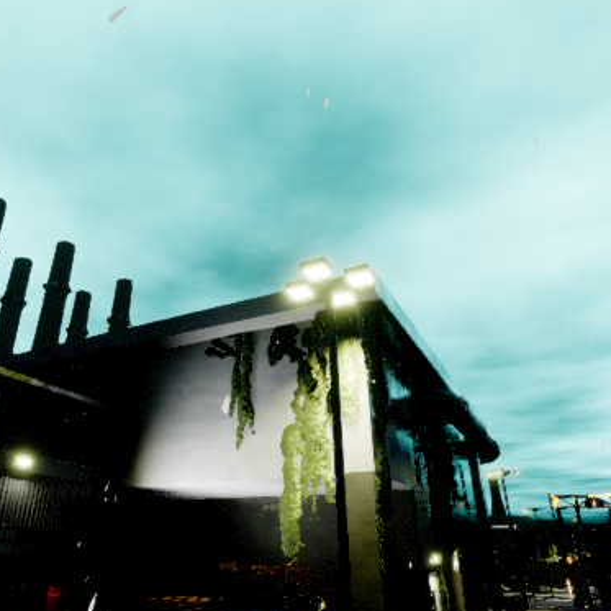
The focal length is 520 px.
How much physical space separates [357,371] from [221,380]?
203 inches

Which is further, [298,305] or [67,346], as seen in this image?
[67,346]

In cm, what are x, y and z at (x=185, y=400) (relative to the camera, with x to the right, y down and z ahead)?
(-434, 347, 1835)

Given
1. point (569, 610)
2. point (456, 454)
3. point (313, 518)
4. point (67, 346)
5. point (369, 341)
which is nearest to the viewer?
point (369, 341)

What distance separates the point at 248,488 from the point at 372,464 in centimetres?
569

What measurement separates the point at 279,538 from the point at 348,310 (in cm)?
905

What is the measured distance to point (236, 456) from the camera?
54.7 feet

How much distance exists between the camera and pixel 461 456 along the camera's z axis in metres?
30.5

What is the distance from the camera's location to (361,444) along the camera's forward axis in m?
14.7

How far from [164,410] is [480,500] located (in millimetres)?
20968

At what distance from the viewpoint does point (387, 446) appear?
17.7 m

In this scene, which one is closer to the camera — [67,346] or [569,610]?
[67,346]

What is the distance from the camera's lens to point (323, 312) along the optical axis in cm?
1685

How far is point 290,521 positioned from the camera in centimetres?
1496

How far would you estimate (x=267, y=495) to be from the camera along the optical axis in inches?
780

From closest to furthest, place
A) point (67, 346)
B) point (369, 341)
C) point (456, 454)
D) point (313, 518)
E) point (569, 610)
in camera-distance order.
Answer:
point (369, 341), point (313, 518), point (67, 346), point (456, 454), point (569, 610)

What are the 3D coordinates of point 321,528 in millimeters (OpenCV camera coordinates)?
(458, 7900, 18730)

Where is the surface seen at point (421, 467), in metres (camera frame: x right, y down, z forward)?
(4.42, 6.47, 21.45)

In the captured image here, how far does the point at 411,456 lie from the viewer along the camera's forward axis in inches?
824

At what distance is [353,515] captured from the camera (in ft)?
46.1

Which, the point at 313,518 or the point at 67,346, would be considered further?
the point at 67,346

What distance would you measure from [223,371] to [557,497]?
44.1 meters

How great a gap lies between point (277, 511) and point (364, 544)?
262 inches
